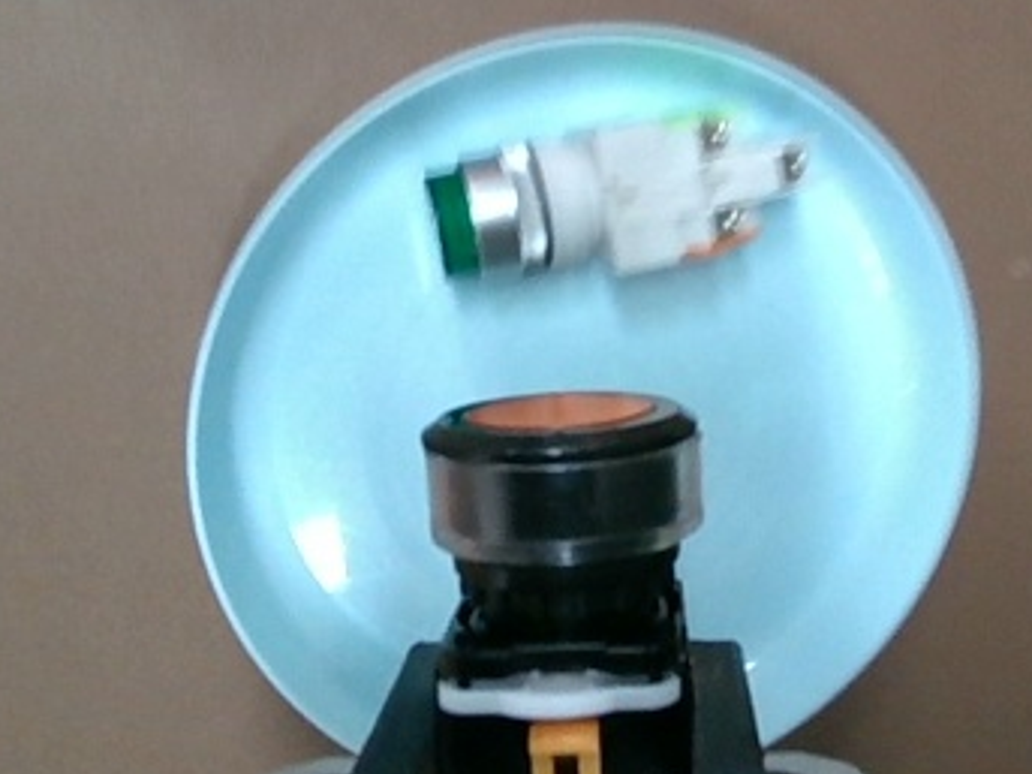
For the small white-and-green component at [663, 194] and the light blue plate at [816, 347], whose distance to the camera is larger?
1. the light blue plate
2. the small white-and-green component
Answer: 1.
From this photo, how wide is the small white-and-green component at [663, 194]?
1. 3.0 centimetres
2. 5.4 centimetres
3. 9.6 centimetres
Answer: 1.
Tell me how long the small white-and-green component at [663, 194] is, end to end.
1. 7.9 centimetres
2. 15.2 centimetres
Answer: 1.
Find the distance between the small white-and-green component at [663, 194] and the light blue plate at [816, 347].
1. 18.7 centimetres
2. 30.2 centimetres
3. 7.2 centimetres
4. 11.6 centimetres
Answer: 3.
